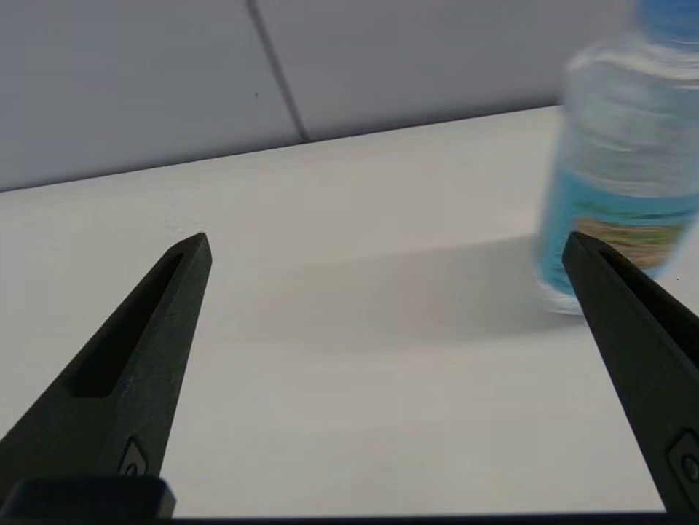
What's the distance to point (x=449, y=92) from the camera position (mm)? Approx. 335 mm
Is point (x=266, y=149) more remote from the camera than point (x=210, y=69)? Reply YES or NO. YES
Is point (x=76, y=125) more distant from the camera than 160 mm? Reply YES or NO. YES
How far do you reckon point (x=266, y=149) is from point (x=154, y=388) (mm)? Approx. 321 mm
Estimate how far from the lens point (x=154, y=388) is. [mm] Approx. 82 mm
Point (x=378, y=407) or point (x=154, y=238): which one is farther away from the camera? Point (x=154, y=238)
